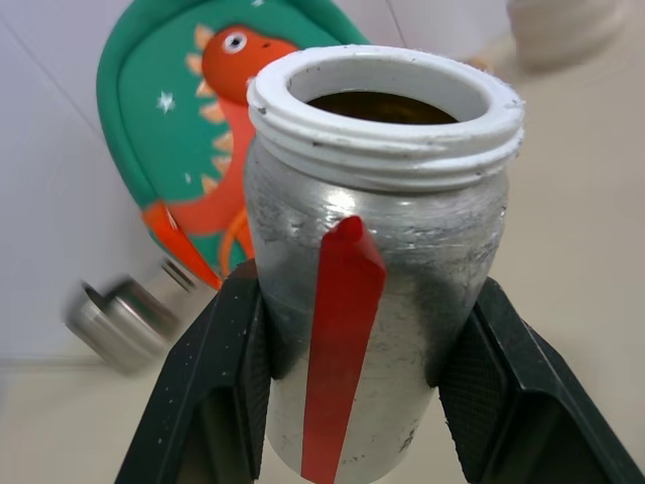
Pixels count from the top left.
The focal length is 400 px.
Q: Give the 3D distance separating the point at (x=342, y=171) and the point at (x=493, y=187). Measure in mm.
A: 23 millimeters.
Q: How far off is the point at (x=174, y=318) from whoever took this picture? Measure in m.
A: 0.430 meters.
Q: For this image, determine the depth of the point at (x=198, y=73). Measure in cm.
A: 33.8 centimeters.
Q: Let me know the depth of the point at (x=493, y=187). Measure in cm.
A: 5.8 centimeters.
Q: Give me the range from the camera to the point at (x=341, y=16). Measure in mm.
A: 347 millimeters.
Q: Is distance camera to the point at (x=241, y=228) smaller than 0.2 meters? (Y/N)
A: N.
